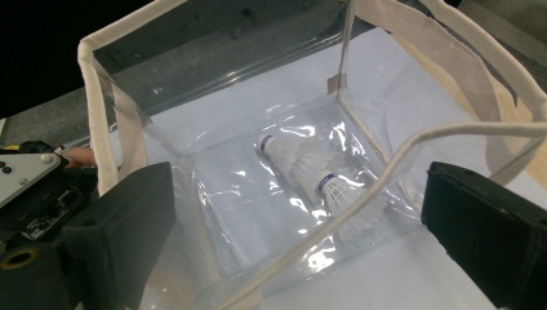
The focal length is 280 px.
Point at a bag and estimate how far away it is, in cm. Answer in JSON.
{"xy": [301, 102], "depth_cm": 40.6}
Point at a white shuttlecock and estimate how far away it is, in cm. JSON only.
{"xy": [341, 193], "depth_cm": 33.6}
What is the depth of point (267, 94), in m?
0.42
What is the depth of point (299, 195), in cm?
33.9
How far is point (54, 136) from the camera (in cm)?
130.5
